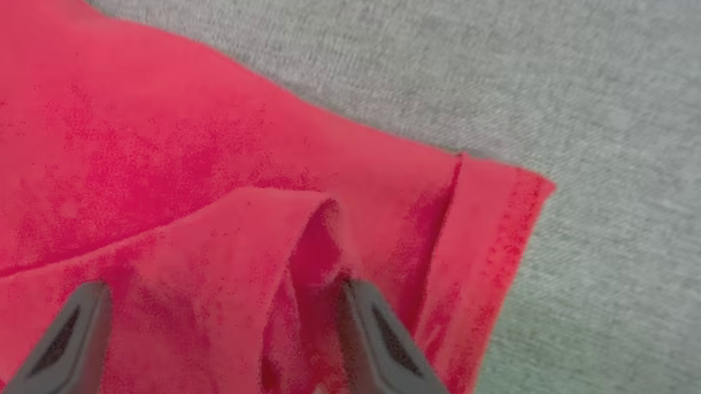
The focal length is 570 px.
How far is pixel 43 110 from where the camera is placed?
0.127 m

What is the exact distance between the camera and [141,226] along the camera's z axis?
12.4 cm

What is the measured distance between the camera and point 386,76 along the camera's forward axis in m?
0.147

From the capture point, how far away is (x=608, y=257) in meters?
0.145

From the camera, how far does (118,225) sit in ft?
0.410

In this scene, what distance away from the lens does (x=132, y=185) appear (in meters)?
0.126

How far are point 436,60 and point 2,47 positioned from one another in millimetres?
109

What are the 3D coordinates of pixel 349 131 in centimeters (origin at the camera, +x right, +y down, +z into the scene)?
(-0.1, -1.4, 13.0)

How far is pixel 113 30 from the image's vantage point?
132 millimetres

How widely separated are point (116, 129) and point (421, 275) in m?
0.077

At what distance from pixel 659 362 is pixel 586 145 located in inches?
1.98

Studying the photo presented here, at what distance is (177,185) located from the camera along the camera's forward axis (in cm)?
12.7

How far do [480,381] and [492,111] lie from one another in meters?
0.063

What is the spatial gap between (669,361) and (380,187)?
0.074 m

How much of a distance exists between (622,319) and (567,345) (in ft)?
0.044

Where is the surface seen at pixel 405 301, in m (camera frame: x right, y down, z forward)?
(0.011, 0.022, 0.127)

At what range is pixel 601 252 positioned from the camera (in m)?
0.145

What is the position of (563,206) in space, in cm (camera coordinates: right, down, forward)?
(4.7, 0.2, 14.6)
